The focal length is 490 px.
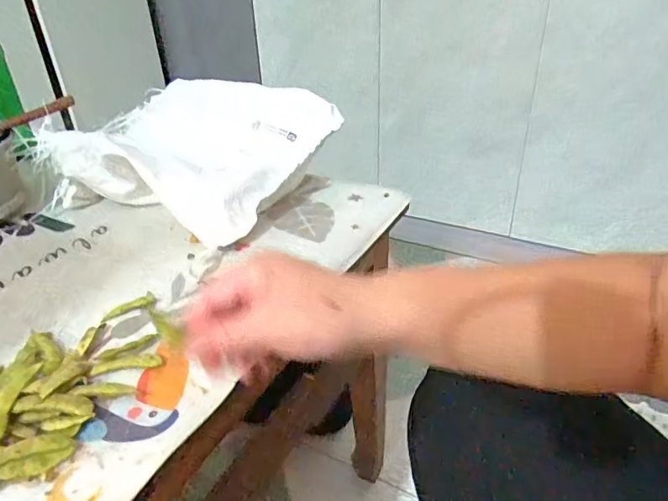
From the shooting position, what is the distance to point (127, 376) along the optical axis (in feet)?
1.121

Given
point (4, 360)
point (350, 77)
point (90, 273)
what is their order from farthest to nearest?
point (350, 77) > point (90, 273) > point (4, 360)

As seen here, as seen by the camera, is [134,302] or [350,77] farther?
[350,77]

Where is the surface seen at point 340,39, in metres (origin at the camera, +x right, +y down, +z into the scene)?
(0.014, -0.434, 1.011)

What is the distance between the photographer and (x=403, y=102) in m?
1.134

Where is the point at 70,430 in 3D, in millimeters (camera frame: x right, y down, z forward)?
(-161, 110, 302)

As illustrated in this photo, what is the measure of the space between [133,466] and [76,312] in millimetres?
182

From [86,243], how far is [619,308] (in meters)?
0.488

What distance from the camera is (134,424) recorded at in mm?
309

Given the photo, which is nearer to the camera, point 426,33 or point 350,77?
point 426,33

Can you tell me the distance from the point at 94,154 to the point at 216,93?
0.799 feet

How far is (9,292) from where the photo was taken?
448 millimetres

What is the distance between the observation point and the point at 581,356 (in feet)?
1.025

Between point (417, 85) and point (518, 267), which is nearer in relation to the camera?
point (518, 267)

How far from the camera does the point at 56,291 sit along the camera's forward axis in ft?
1.476

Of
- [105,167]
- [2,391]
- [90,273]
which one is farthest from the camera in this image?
[105,167]

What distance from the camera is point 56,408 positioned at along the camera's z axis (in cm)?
30.9

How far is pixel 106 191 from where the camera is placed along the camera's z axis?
56.1 cm

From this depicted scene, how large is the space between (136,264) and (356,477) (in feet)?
1.814

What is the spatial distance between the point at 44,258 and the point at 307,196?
11.14 inches

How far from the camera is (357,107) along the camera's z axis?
1179mm

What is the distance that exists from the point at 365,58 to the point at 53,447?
3.041 ft

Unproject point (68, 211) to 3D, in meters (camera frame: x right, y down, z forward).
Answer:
(-0.309, -0.045, 0.574)
